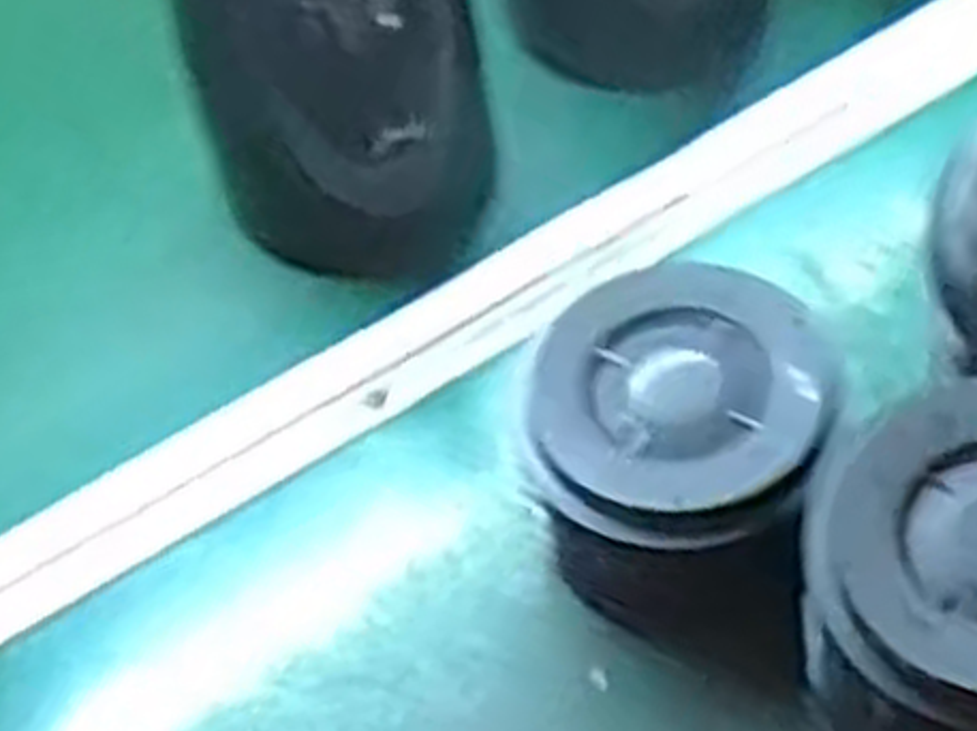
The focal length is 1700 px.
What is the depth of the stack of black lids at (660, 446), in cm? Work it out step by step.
Endpoints: (679, 260), (679, 634)
Real size ≈ 14.3 cm
Size in pixels = 634 - 260 = 374 px
Distance = focal length × real size / size in pixels = 1700 × 14.3 / 374 = 65.0 cm
